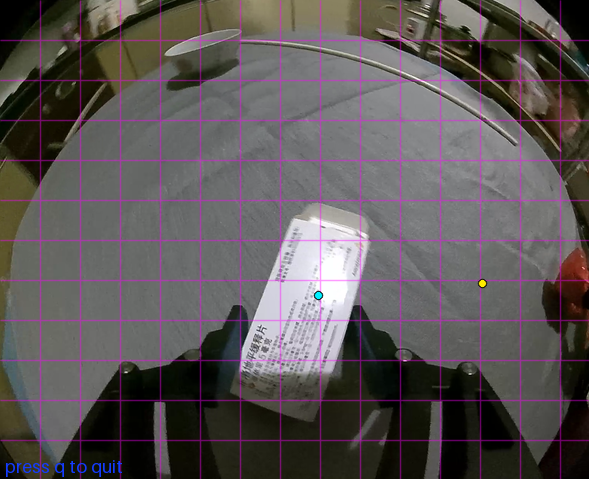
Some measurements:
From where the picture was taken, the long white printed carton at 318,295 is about 11 cm away.
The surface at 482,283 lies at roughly 13 cm from the camera.
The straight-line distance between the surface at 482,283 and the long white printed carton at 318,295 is 13 cm.
